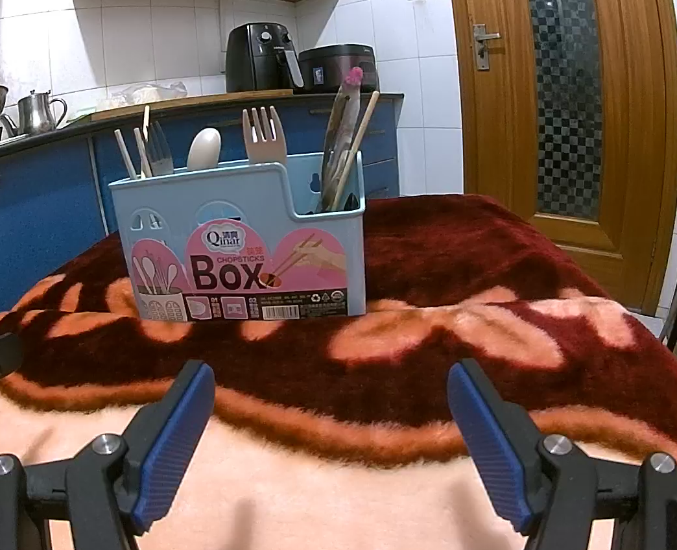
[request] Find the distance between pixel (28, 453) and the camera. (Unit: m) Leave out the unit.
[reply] 0.149
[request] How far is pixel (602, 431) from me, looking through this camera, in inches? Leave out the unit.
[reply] 5.7
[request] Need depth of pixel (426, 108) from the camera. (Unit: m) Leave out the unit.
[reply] 1.478
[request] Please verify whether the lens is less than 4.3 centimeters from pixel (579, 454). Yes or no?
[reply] No
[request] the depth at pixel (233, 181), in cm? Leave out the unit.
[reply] 24.6
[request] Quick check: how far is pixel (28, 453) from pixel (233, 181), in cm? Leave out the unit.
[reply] 20.9
